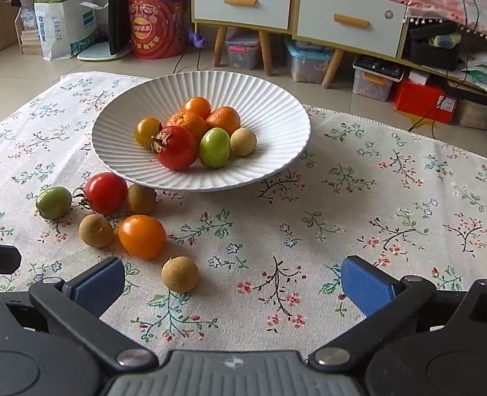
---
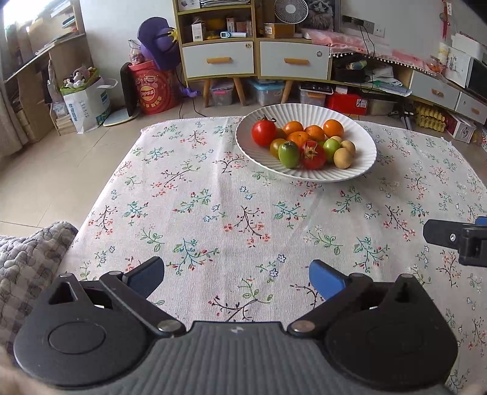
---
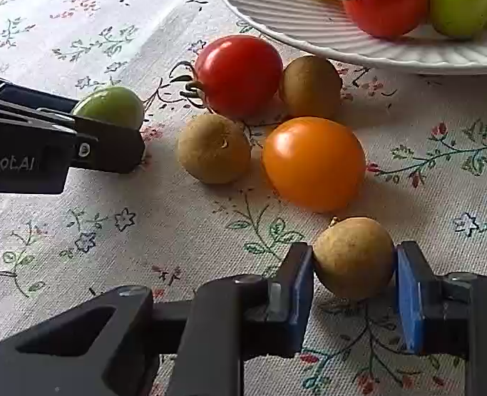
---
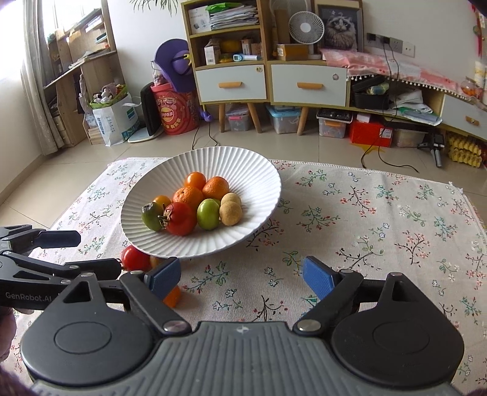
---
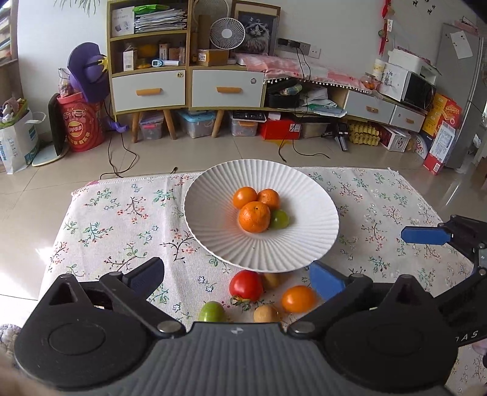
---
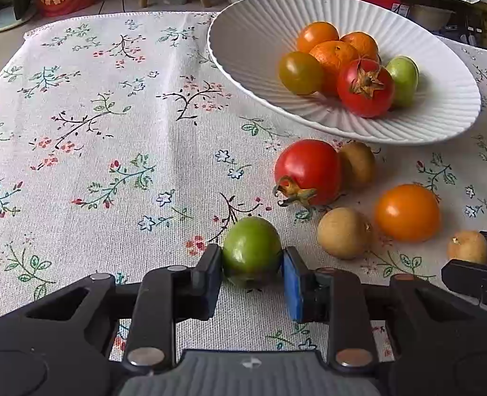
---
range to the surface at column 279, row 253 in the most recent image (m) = 0.150
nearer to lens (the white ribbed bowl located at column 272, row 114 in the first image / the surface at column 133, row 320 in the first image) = surface at column 133, row 320 in the first image
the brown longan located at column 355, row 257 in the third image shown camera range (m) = 0.134
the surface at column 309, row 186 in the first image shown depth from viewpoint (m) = 0.314
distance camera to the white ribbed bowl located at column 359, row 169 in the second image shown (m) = 0.253
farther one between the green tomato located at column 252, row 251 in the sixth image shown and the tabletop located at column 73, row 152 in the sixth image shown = tabletop
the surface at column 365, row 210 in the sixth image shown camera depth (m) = 0.198
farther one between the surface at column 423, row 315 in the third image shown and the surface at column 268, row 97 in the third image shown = surface at column 268, row 97 in the third image shown
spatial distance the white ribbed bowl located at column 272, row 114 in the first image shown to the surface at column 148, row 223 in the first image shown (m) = 0.179
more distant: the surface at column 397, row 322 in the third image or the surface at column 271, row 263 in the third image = surface at column 271, row 263 in the third image
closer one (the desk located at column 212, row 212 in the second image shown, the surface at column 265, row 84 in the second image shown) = desk located at column 212, row 212 in the second image shown
